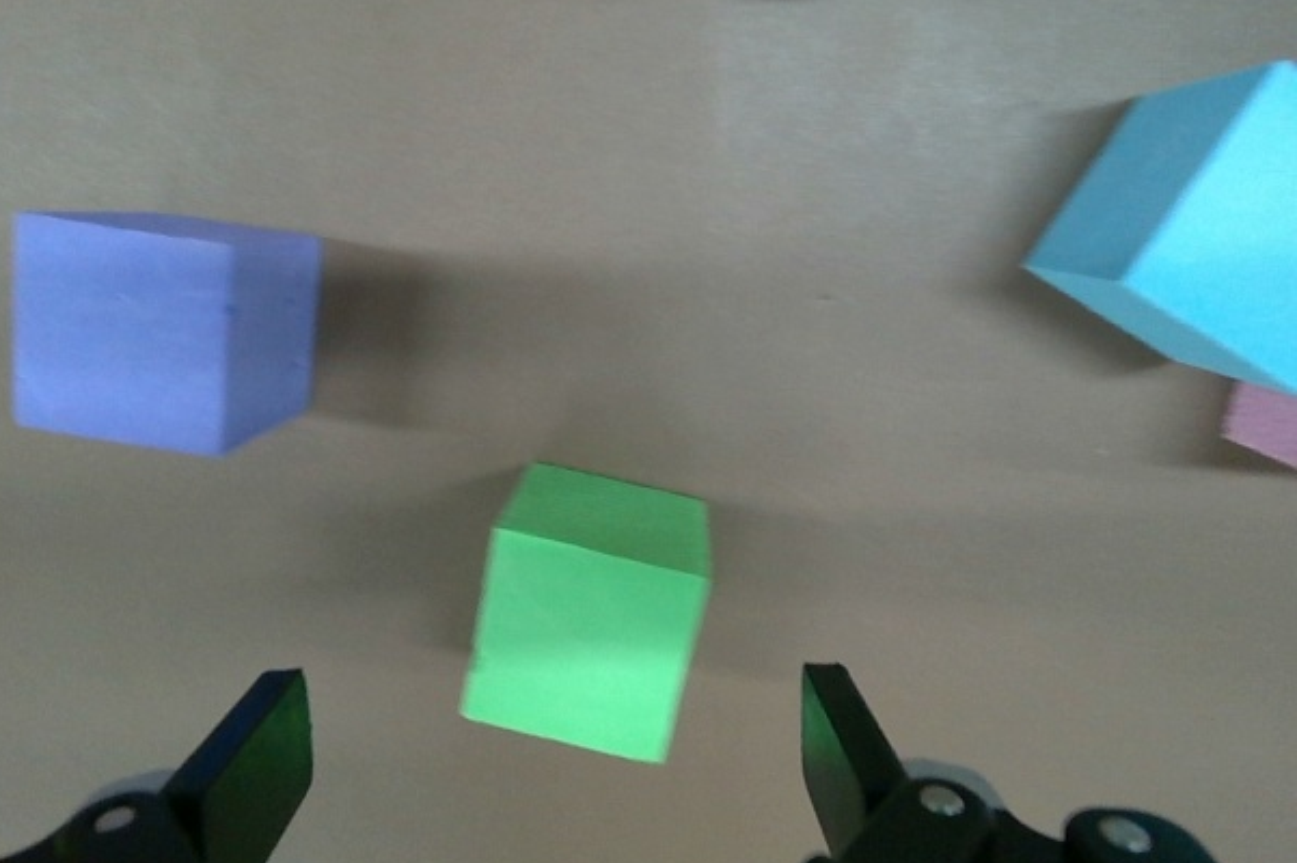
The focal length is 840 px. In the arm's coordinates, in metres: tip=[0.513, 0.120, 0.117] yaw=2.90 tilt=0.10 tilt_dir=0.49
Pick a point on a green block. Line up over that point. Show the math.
Green block: pixel (585, 609)
Where the gripper would land: (583, 572)
Error right in the picture ≈ 0.000 m
Error up in the picture ≈ -0.010 m
Picture right, in the arm's axes = (cos(yaw), sin(yaw)) = (cos(2.90), sin(2.90)) = (-0.971, 0.239)
Picture up, in the arm's axes = (-sin(yaw), cos(yaw)) = (-0.239, -0.971)
Move = error right × picture right + error up × picture up = 0.000 × (-0.971, 0.239) + (-0.010) × (-0.239, -0.971) = (0.002, 0.010) m
Goal = tip + move = (0.513, 0.120) + (0.002, 0.010) = (0.515, 0.130) m
Length of the move = √(0.002² + 0.010²) = 0.010 m
Lined up to begin with (within 0.02 m)? 0.010 < 0.02, so yes
